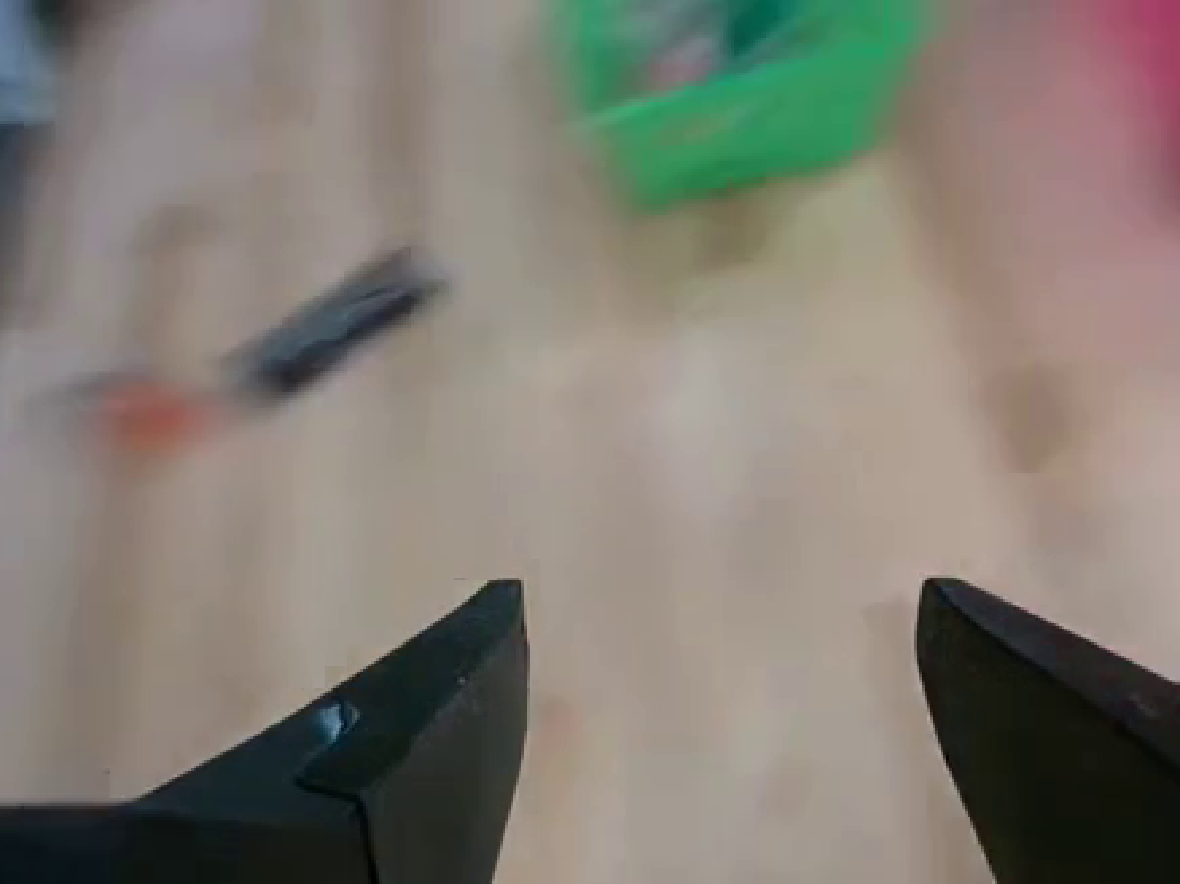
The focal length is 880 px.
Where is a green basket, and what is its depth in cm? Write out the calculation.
Location: (786, 116)
Opposite edges: (576, 103), (891, 103)
Span in the image = 891 - 576 = 315 px
Actual span: about 11.3 cm
Distance = focal length * actual span / span in the image = 880 * 11.3 / 315 = 31.6 cm
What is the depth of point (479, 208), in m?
0.335
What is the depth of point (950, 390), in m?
0.274
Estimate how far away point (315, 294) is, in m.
0.325
